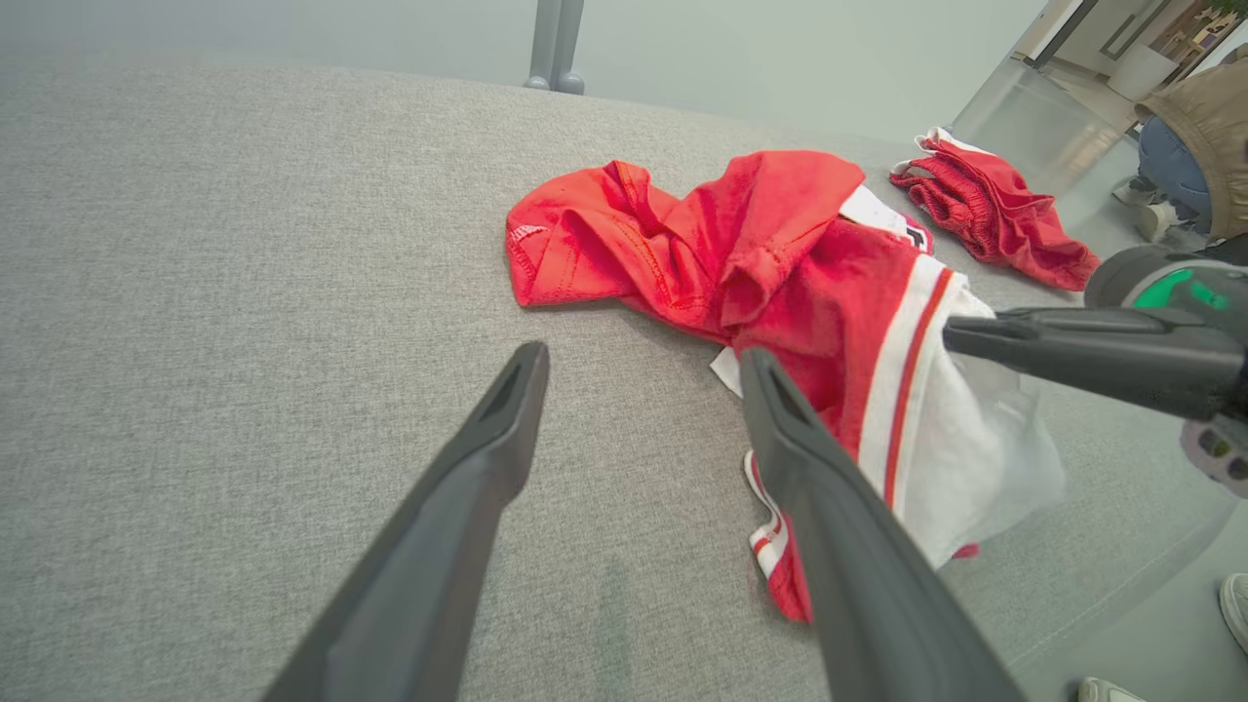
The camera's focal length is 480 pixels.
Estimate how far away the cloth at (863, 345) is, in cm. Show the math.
Physical size ≈ 25.6 cm
Opposite edges: (585, 170), (1059, 469)
Size in pixels = √((1059 - 585)² + (469 - 170)²) = 560 px
Distance = focal length × physical size / size in pixels = 480 × 25.6 / 560 = 21.9 cm
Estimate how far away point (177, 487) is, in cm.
15.7
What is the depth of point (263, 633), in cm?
14.4
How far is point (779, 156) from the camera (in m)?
0.232
